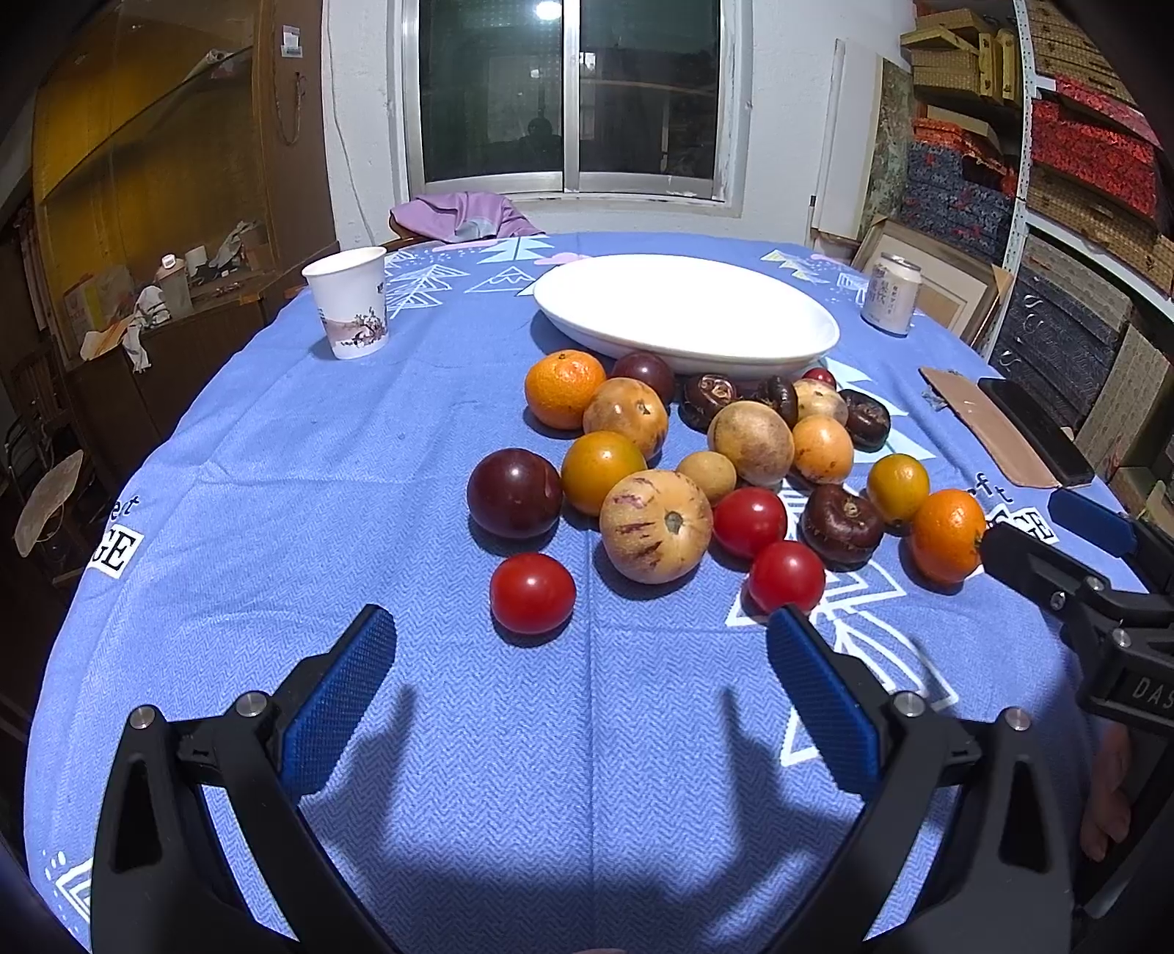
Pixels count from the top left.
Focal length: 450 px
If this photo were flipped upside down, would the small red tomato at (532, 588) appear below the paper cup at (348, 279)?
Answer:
no
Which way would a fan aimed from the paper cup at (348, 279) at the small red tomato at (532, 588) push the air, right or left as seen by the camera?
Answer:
right
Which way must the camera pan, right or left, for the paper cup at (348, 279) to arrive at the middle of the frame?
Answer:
left
